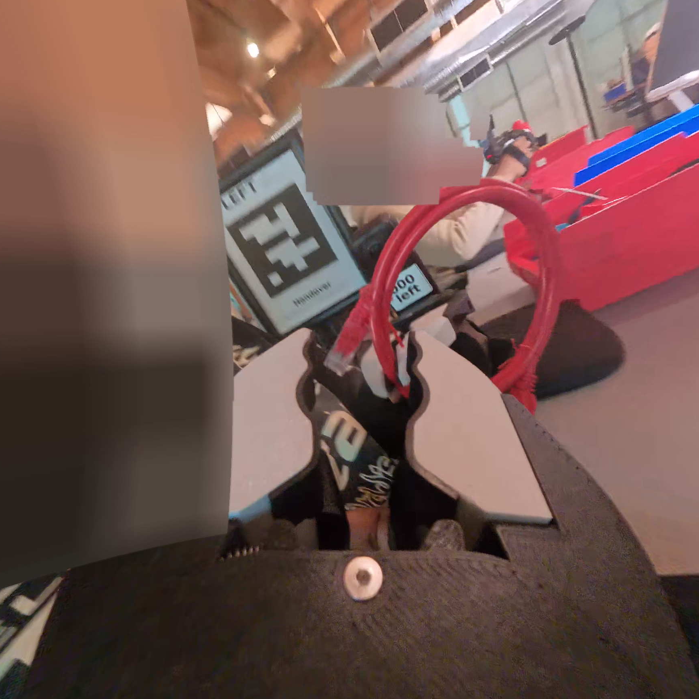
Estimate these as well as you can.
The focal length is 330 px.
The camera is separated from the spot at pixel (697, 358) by 9 inches.
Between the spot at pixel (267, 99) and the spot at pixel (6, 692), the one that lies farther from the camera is the spot at pixel (267, 99).
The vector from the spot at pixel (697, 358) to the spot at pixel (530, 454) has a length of 10 inches.
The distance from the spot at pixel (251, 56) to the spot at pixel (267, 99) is 24 inches.
